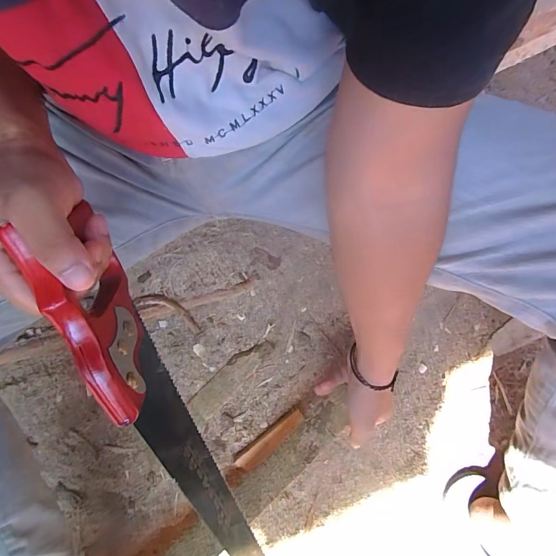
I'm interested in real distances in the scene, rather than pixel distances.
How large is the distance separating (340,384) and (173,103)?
365mm

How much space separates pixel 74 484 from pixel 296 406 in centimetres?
33.4

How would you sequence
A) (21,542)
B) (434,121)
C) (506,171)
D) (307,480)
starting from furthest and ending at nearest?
(307,480) > (21,542) > (506,171) > (434,121)

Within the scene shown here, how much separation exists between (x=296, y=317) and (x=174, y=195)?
27.9 centimetres

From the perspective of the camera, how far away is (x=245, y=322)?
0.565 m

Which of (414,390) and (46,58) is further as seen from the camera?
(414,390)

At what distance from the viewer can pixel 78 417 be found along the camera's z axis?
1.772 feet

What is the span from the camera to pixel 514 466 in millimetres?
411

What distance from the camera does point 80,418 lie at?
0.540 metres

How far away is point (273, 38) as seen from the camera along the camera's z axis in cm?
22.8

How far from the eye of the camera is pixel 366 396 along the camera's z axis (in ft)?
1.293

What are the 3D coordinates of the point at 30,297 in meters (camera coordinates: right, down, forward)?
(-0.145, 0.011, 0.216)

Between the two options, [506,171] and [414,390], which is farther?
[414,390]

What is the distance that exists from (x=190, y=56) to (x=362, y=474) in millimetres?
547

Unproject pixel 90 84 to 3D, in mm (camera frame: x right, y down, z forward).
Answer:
(-114, -117, 224)

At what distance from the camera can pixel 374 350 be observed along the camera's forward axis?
34.2cm

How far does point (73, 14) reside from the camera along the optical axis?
0.648 feet

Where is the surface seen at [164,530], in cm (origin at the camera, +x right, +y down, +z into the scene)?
(-15.9, 35.2, 51.7)

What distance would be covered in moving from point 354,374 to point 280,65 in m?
0.309

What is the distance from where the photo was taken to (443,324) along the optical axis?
21.89 inches

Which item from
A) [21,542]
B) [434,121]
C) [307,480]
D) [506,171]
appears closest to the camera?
[434,121]

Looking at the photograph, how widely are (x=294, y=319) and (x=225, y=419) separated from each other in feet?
0.578

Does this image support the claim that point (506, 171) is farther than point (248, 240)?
No
